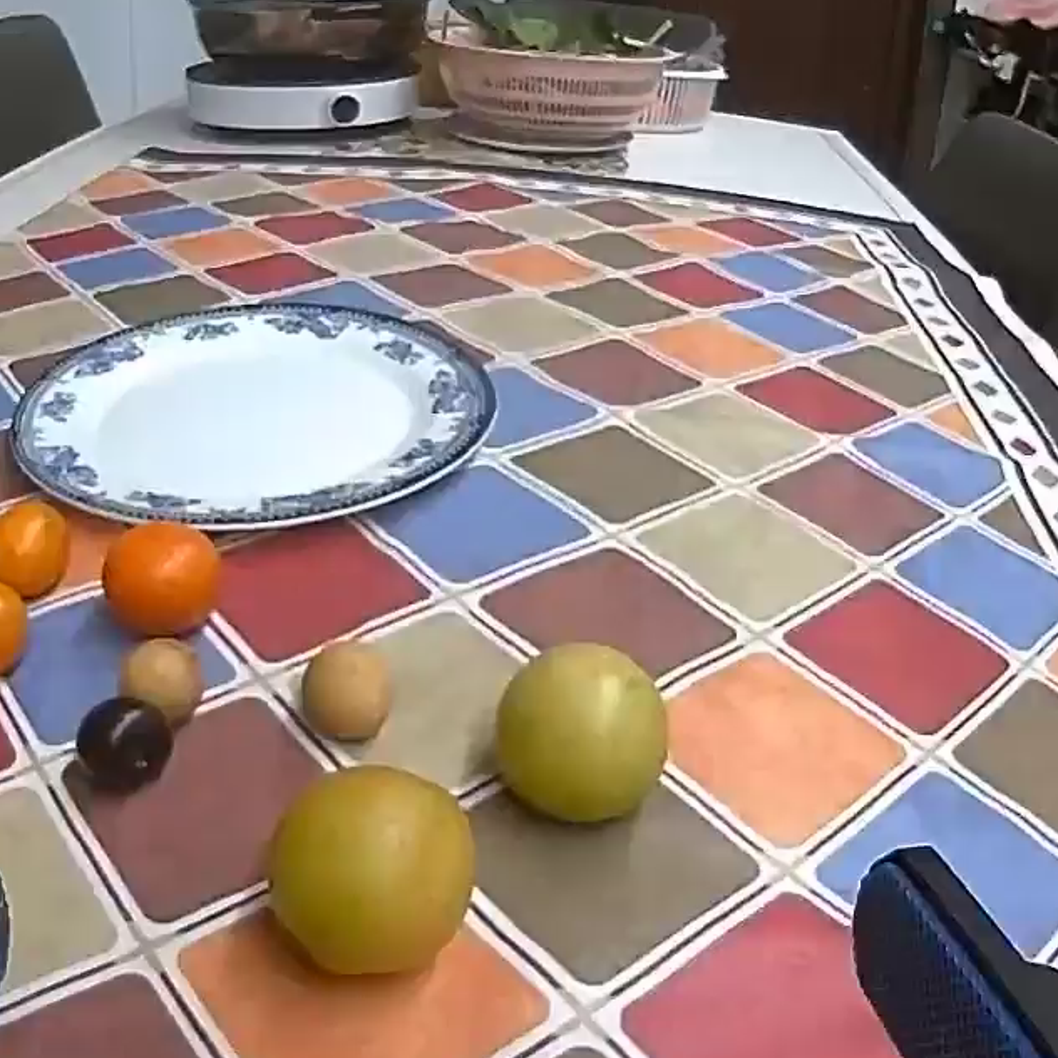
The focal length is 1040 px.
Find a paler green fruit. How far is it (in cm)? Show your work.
Position in the image: (578, 720)
Endpoints: (581, 643), (581, 822)
Span in the image = 822 - 643 = 179 px
Real span ≈ 4.7 cm
Distance from the camera = focal length * real span / span in the image = 1040 * 4.7 / 179 = 27.3 cm
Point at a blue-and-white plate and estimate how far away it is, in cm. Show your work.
Position in the image: (270, 410)
Endpoints: (13, 447), (491, 387)
Span in the image = sqrt((491 - 13)^2 + (447 - 387)^2) = 482 px
Real span ≈ 21.4 cm
Distance from the camera = focal length * real span / span in the image = 1040 * 21.4 / 482 = 46.2 cm
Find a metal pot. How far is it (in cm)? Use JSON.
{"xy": [298, 24], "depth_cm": 88.5}
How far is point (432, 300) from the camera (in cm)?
59.6
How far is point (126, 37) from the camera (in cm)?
193.1
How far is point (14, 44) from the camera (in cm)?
105.5
